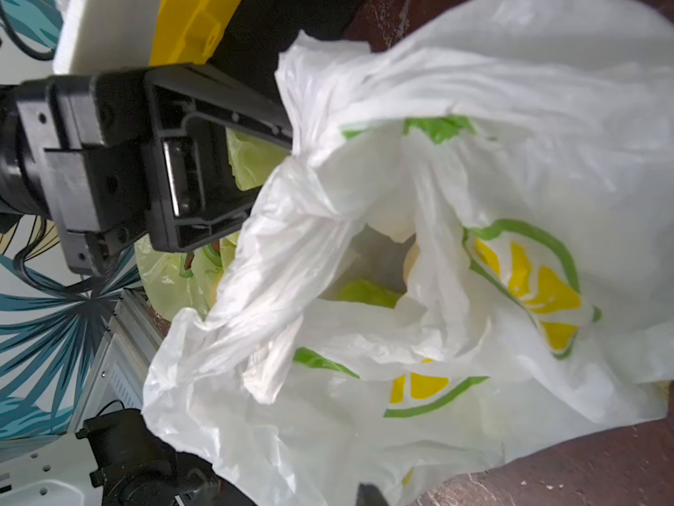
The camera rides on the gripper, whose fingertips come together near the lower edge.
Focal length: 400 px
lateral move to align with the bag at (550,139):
right by 6 cm
